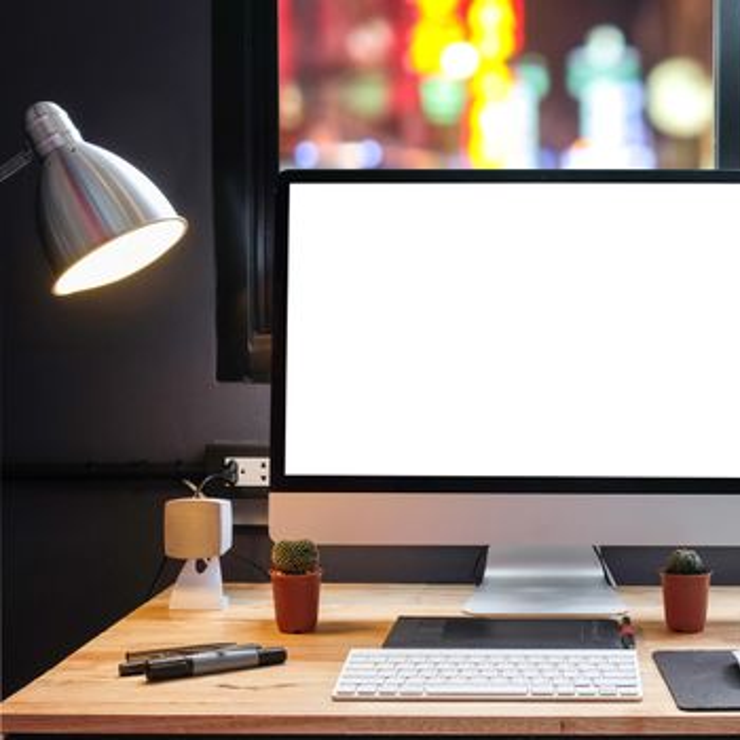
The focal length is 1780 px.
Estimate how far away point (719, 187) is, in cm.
194.4
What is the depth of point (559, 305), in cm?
194.3
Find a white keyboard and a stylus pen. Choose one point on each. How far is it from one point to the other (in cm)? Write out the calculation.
White keyboard: at (489, 675), depth ~ 167.2 cm
Stylus pen: at (214, 662), depth ~ 173.0 cm
Offset across the image ~ 26.9 cm
Depth offset = 173.0 - 167.2 = 5.8 cm
Straight-line distance = sqrt(offset across the image**2 + depth offset**2) = sqrt(26.9**2 + 5.8**2) = 27.5 cm
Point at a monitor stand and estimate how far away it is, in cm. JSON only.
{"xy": [544, 584], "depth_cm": 198.4}
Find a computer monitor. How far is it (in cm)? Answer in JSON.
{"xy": [544, 366], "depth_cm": 193.6}
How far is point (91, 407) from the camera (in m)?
2.239
